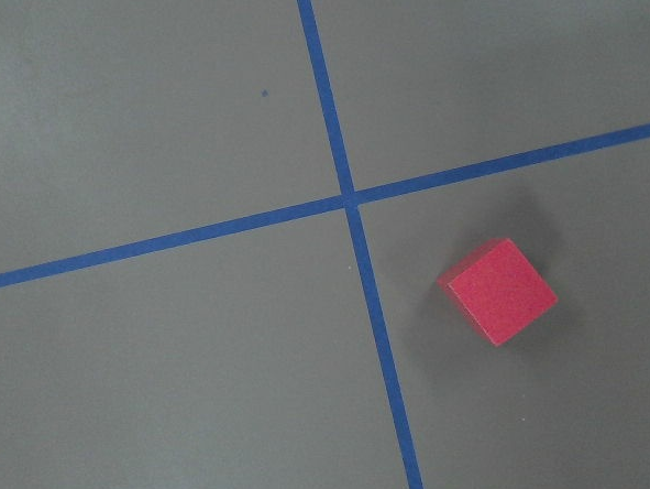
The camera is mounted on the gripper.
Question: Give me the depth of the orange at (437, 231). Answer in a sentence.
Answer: There isn't an orange in this view.

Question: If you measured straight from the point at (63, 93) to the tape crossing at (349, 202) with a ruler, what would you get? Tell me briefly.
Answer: Approximately 9.3 inches.

